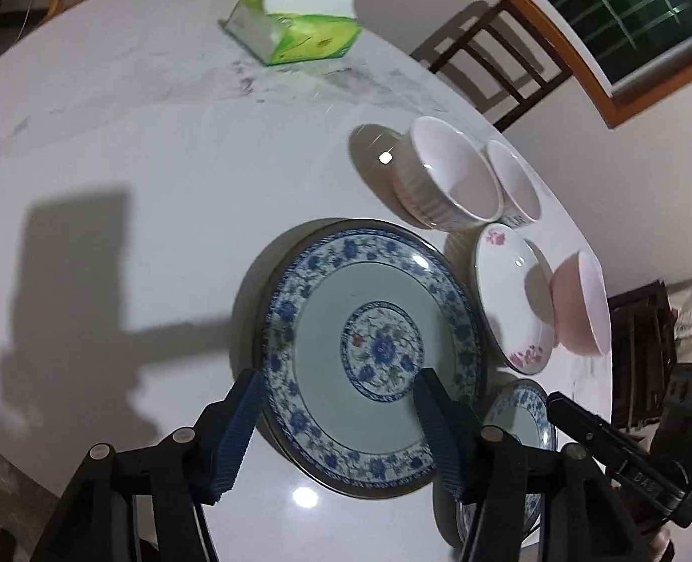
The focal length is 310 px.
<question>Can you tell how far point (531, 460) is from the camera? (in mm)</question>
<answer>61mm</answer>
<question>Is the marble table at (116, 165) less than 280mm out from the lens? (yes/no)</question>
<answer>Yes</answer>
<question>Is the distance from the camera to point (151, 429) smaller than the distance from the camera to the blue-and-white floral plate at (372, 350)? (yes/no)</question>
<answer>Yes</answer>
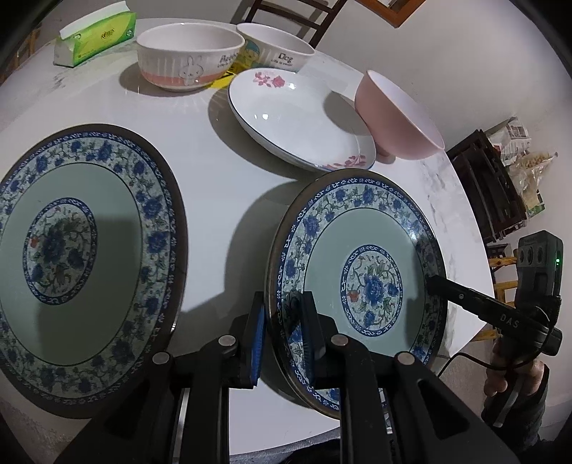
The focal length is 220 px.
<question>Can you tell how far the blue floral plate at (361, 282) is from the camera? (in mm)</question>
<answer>158mm</answer>
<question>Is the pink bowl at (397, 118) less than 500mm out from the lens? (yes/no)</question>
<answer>Yes</answer>
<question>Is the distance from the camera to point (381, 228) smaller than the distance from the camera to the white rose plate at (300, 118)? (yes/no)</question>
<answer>Yes</answer>
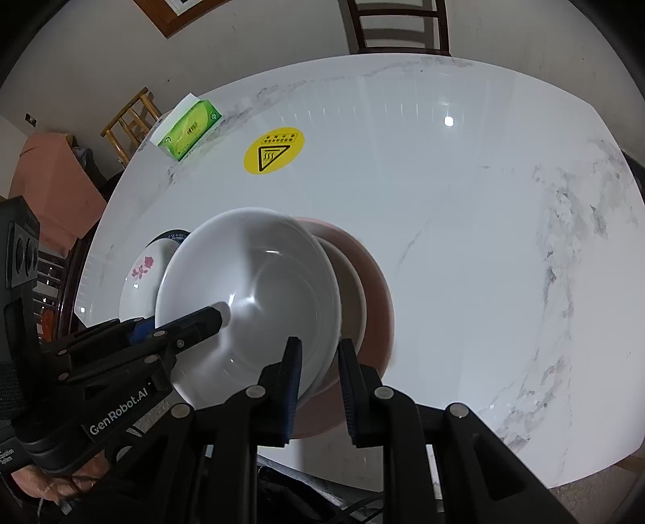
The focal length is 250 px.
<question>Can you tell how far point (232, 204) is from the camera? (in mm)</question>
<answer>311mm</answer>
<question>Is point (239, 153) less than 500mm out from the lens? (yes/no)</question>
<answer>Yes</answer>
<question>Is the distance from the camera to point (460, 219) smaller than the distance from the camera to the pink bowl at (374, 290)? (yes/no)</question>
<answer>No</answer>
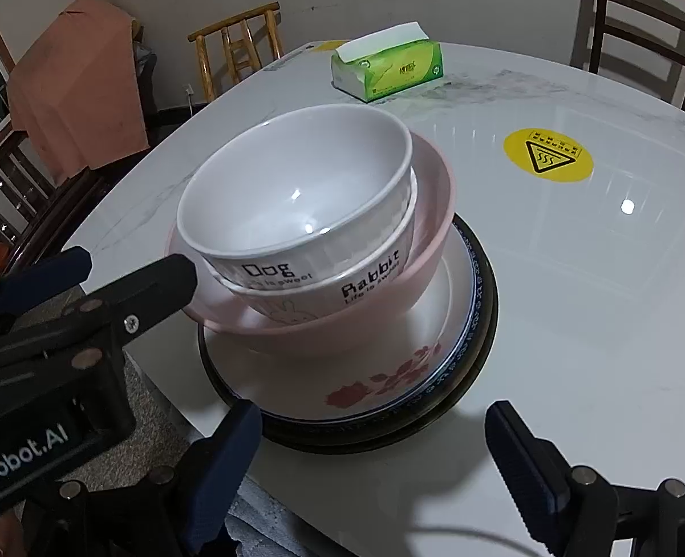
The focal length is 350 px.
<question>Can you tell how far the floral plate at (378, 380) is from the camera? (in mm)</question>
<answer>186mm</answer>
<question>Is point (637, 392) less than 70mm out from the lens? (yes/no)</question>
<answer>No</answer>
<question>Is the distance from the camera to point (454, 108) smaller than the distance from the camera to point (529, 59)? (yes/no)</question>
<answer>Yes</answer>
